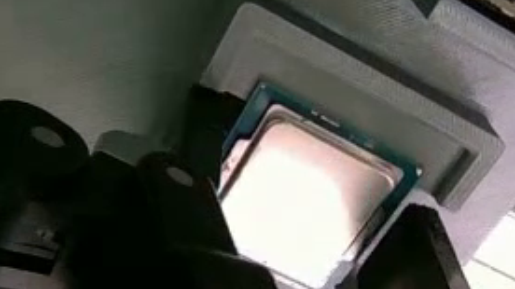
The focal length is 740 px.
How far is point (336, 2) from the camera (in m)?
0.139
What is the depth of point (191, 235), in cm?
10.0
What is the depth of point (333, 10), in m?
0.140
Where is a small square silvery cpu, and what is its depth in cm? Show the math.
Position in the image: (308, 191)
Endpoints: (228, 148), (370, 237)
Size in the image = √((370 − 228)² + (237 − 148)²) = 168 px
Actual size ≈ 3.5 cm
Distance from the camera = focal length × actual size / size in the image = 740 × 3.5 / 168 = 15.4 cm
